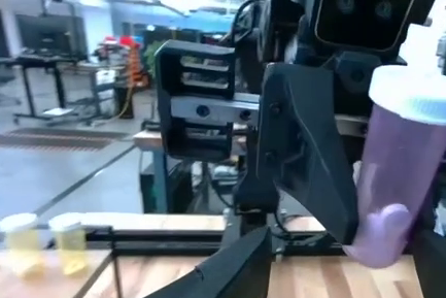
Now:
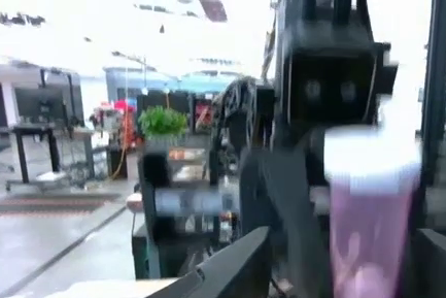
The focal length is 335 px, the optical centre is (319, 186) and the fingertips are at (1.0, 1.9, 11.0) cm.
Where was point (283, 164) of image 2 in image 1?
[309, 81]
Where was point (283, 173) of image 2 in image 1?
[308, 91]
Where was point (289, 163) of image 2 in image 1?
[315, 81]
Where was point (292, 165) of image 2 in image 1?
[318, 84]
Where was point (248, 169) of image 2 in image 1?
[273, 81]
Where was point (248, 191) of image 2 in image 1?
[271, 104]
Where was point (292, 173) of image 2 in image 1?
[317, 92]
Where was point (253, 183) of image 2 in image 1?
[278, 96]
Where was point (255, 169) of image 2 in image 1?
[281, 82]
